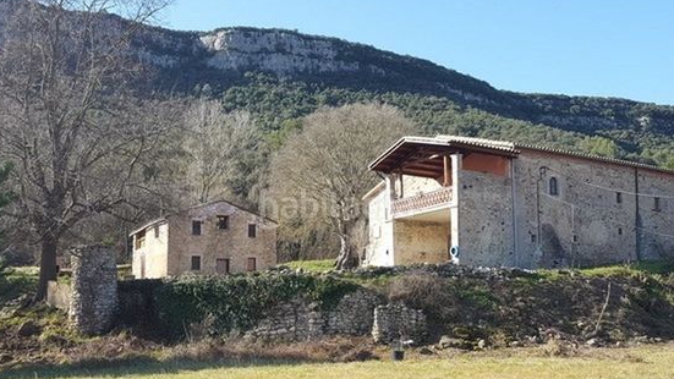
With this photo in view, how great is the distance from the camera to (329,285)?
23005 millimetres

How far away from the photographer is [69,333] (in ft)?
76.8

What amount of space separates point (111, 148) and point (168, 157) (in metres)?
3.62

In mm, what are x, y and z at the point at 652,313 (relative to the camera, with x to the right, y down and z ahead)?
(11505, 4529, 25808)

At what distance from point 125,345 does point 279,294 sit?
5.01 meters

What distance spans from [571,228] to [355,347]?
16.8 meters

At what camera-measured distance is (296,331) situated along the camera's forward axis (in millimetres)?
22374

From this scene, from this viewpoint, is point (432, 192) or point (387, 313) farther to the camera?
point (432, 192)

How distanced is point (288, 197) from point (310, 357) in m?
25.7

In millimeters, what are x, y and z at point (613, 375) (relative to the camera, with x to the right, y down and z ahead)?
(5692, 3842, 14543)

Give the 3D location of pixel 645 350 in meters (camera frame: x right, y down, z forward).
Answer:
(8.82, 4.61, 20.24)

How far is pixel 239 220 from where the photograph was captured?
37.8 meters

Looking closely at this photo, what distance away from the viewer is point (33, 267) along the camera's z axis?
147ft

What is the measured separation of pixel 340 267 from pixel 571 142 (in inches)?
1406

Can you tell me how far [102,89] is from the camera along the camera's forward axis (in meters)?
27.8

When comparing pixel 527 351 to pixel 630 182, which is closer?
pixel 527 351

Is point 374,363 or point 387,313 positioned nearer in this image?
point 374,363

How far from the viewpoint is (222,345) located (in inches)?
844

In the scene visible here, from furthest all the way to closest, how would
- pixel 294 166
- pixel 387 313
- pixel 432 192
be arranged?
pixel 294 166, pixel 432 192, pixel 387 313

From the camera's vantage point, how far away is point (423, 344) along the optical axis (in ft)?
70.9

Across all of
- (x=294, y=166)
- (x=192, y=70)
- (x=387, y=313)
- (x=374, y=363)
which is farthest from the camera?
(x=192, y=70)

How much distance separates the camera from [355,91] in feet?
261

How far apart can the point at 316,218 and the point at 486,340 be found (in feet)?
80.7
